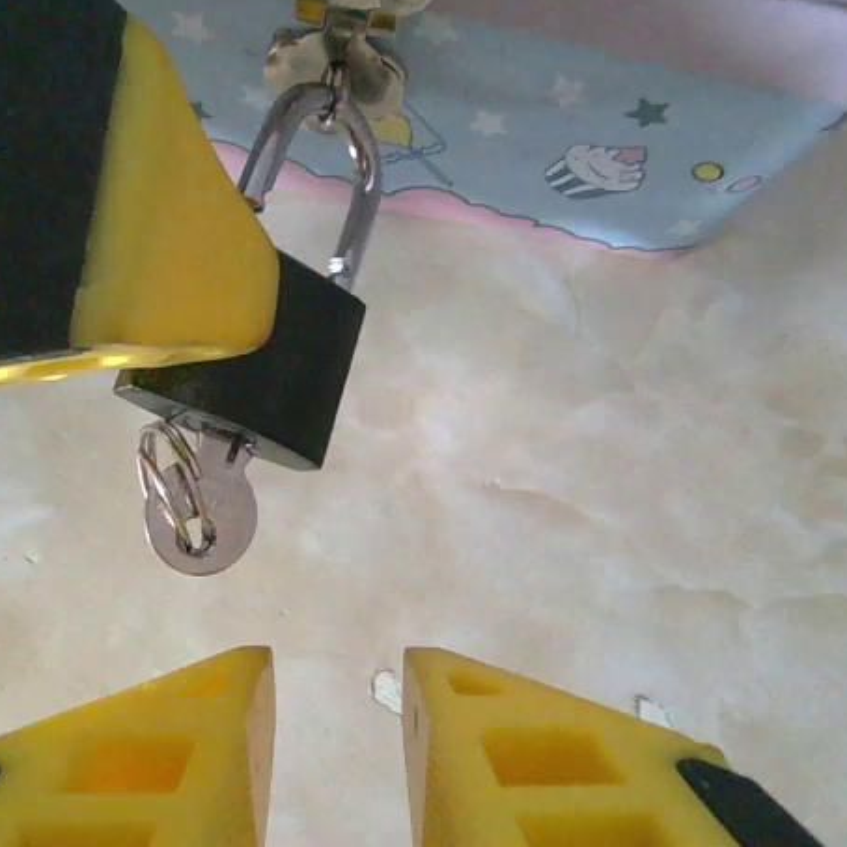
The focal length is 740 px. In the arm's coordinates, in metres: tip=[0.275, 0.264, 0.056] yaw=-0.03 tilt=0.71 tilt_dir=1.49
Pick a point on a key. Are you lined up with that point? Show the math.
Key: pixel (202, 517)
Going straight down, the gripper lands at: (328, 656)
Gap right in the image ≈ -0.019 m
Gap up in the image ≈ 0.021 m
Image right, in the arm's axes = (cos(yaw), sin(yaw)) = (cos(-0.03), sin(-0.03)) = (1.000, -0.030)
Image up, in the arm's axes = (-sin(yaw), cos(yaw)) = (0.030, 1.000)
Move = gap right * image right + gap up * image up = -0.019 * (1.000, -0.030) + 0.021 * (0.030, 1.000) = (-0.018, 0.022) m
New position = tip + move = (0.275, 0.264) + (-0.018, 0.022) = (0.257, 0.286) m
Distance to move = sqrt((-0.018)^2 + 0.022^2) = 0.028 m
Lined up (within 0.02 m)? 0.028 >= 0.02, so no
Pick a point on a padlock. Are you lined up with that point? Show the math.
Padlock: pixel (271, 372)
Going straight down, the gripper lands at: (328, 656)
Gap right in the image ≈ -0.009 m
Gap up in the image ≈ 0.041 m
Image right, in the arm's axes = (cos(yaw), sin(yaw)) = (cos(-0.03), sin(-0.03)) = (1.000, -0.030)
Image up, in the arm's axes = (-sin(yaw), cos(yaw)) = (0.030, 1.000)
Move = gap right * image right + gap up * image up = -0.009 * (1.000, -0.030) + 0.041 * (0.030, 1.000) = (-0.008, 0.041) m
New position = tip + move = (0.275, 0.264) + (-0.008, 0.041) = (0.267, 0.305) m
Distance to move = sqrt((-0.008)^2 + 0.041^2) = 0.042 m
Lined up (within 0.02 m)? 0.042 >= 0.02, so no
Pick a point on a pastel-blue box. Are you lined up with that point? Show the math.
Pastel-blue box: pixel (635, 120)
Going straight down, the gripper lands at: (328, 656)
Gap right in the image ≈ 0.048 m
Gap up in the image ≈ 0.084 m
Image right, in the arm's axes = (cos(yaw), sin(yaw)) = (cos(-0.03), sin(-0.03)) = (1.000, -0.030)
Image up, in the arm's axes = (-sin(yaw), cos(yaw)) = (0.030, 1.000)
Move = gap right * image right + gap up * image up = 0.048 * (1.000, -0.030) + 0.084 * (0.030, 1.000) = (0.051, 0.083) m
New position = tip + move = (0.275, 0.264) + (0.051, 0.083) = (0.326, 0.347) m
Distance to move = sqrt(0.051^2 + 0.083^2) = 0.097 m
Lined up (within 0.02 m)? 0.097 >= 0.02, so no
